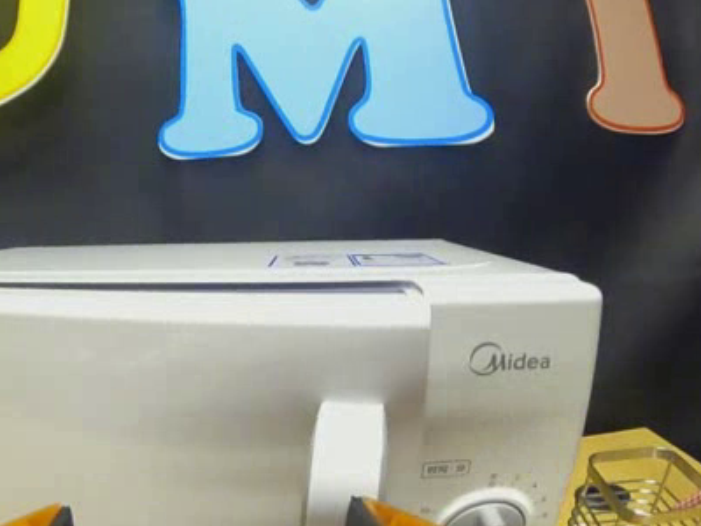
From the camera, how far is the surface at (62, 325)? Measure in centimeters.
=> It's roughly 16.2 cm from the lens.
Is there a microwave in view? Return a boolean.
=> True
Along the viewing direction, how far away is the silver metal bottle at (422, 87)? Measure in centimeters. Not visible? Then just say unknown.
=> unknown
